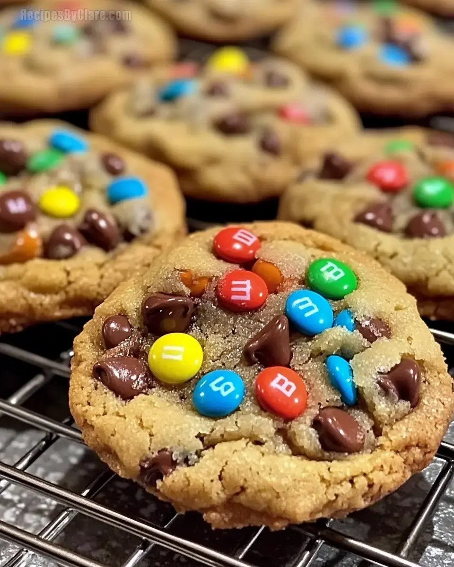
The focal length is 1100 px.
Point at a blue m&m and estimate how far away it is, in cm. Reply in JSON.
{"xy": [342, 379], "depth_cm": 25.8}
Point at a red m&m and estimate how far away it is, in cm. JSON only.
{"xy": [281, 391], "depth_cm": 25.4}
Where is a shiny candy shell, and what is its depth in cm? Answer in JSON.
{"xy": [175, 357], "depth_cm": 26.1}
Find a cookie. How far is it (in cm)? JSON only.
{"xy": [229, 124], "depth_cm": 37.4}
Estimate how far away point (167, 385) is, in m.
0.26
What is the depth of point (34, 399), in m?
0.31
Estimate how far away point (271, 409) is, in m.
0.26
